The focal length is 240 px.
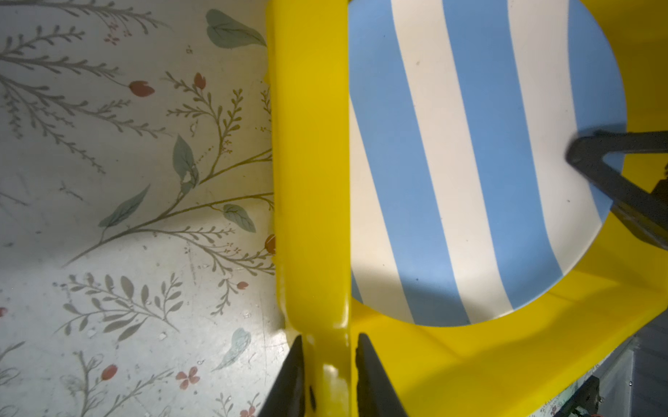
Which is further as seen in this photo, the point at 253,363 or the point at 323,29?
the point at 253,363

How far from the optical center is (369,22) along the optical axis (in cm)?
12.9

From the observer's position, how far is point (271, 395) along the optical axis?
6.6 cm

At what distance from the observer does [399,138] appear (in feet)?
0.457

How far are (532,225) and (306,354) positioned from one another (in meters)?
0.159

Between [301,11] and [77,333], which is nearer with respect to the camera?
[301,11]

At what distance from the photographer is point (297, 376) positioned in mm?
72

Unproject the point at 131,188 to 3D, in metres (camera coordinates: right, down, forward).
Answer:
(-0.105, -0.010, 0.125)

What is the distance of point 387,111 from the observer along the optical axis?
0.137 metres

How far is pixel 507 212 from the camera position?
152 mm

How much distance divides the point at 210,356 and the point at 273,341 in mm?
39

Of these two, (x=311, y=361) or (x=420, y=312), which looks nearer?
(x=311, y=361)

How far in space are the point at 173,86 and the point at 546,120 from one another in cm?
21.1

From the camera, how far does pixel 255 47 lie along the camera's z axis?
0.145 m

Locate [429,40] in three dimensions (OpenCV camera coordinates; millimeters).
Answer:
(51, -84, 131)

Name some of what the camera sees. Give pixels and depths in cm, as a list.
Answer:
- blue-white striped plate (472, 161): 14.5 cm

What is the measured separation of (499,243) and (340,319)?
0.433 feet

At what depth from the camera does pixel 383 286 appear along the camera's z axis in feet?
0.506
